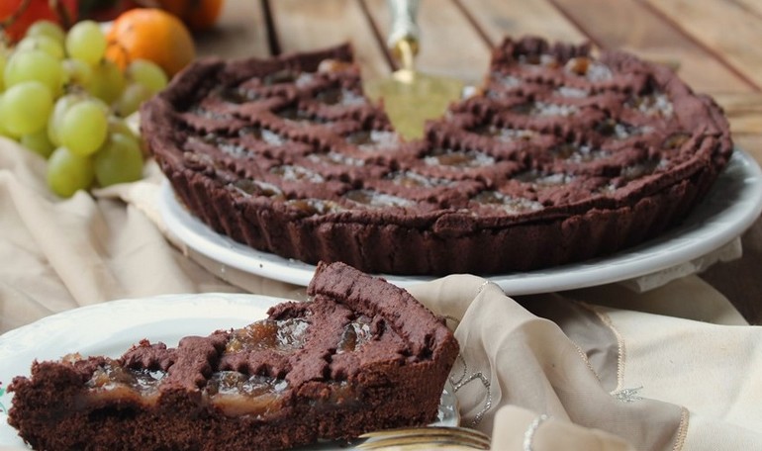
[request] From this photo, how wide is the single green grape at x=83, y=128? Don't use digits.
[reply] two centimetres
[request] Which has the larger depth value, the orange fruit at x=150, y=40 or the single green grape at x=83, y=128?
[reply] the orange fruit
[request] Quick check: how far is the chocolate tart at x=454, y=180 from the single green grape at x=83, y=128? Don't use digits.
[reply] nineteen centimetres
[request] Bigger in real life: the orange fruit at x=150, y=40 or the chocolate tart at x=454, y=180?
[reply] the chocolate tart
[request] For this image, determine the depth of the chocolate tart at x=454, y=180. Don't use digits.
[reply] sixty-six centimetres
